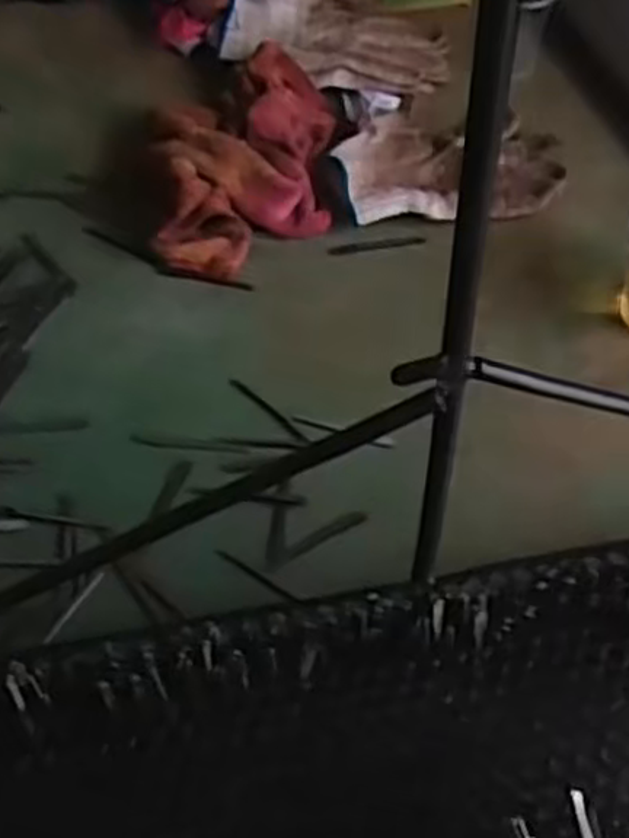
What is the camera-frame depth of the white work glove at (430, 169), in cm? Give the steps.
Edge pixels: (343, 171), (560, 162)
Physical size parallel to the image plane: about 15.9 cm
Size in the image = sqrt((560 - 343)^2 + (171 - 162)^2) = 217 px
Focal length: about 990 px
Distance = focal length * physical size / size in the image = 990 * 15.9 / 217 = 72.5 cm
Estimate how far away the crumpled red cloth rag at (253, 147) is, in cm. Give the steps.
Edge pixels: (243, 63), (243, 265)
Physical size parallel to the image plane: about 14.6 cm
Size in the image = 265 - 63 = 202 px
Distance = focal length * physical size / size in the image = 990 * 14.6 / 202 = 71.6 cm
